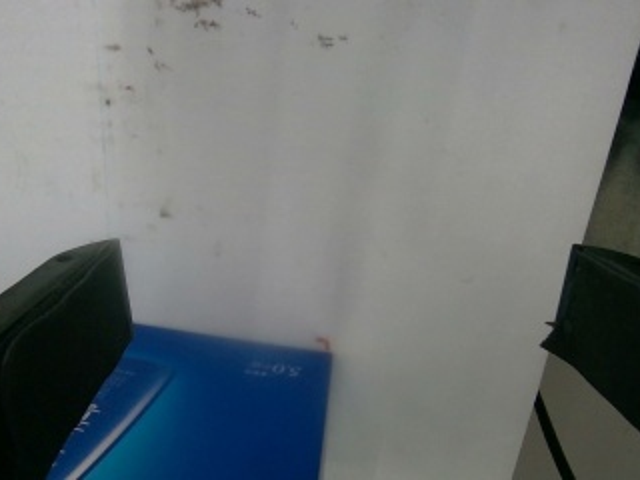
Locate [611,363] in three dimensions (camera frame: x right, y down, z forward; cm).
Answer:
(5.2, 2.2, 8.0)

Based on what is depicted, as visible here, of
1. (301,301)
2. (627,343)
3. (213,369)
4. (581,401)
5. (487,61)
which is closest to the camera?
(627,343)

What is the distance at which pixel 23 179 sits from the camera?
279 millimetres

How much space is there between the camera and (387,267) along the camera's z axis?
0.912 ft

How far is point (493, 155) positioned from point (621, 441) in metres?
1.155

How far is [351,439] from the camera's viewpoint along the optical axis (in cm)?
31.9

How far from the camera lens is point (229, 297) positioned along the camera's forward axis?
0.961 feet

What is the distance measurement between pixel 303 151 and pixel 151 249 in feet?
0.401

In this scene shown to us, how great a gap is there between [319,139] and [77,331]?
20.4 cm

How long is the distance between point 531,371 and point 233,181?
0.756 feet

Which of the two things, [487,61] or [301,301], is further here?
[301,301]

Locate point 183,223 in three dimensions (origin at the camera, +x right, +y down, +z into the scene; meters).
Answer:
(-0.090, -0.011, 0.279)

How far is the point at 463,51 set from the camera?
0.239 meters

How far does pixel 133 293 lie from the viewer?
297 millimetres

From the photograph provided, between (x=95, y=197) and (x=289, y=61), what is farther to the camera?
(x=95, y=197)

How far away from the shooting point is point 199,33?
0.245 meters

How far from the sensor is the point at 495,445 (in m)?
0.312
